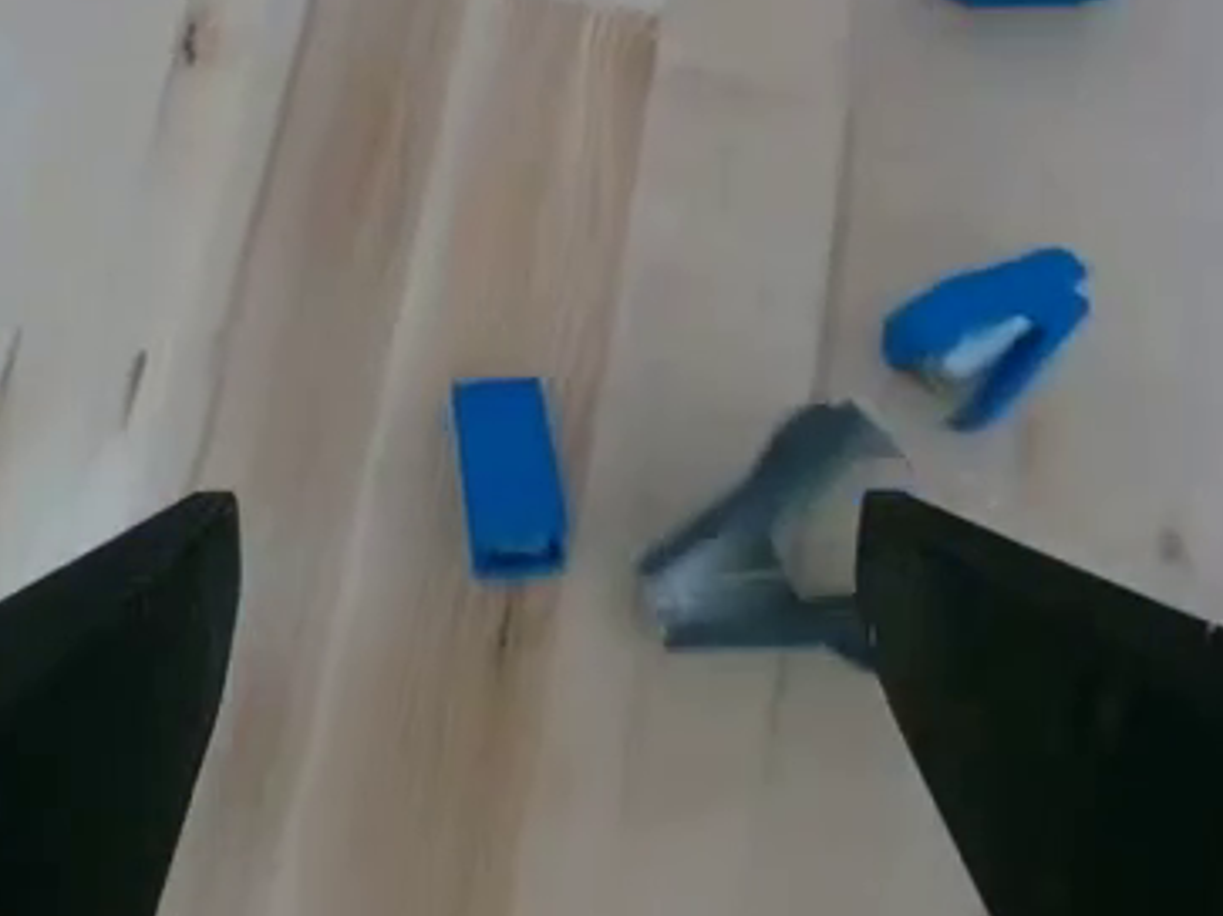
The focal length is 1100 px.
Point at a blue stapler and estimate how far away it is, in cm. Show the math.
Position in the image: (507, 473)
Endpoints: (500, 377), (523, 578)
Span in the image = √((523 − 500)² + (578 − 377)²) = 202 px
Real span ≈ 3.8 cm
Depth = focal length × real span / span in the image = 1100 × 3.8 / 202 = 20.7 cm
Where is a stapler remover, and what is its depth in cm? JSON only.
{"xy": [756, 537], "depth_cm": 20.4}
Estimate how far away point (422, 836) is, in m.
0.20
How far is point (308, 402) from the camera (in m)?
0.22
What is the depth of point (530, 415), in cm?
20.5
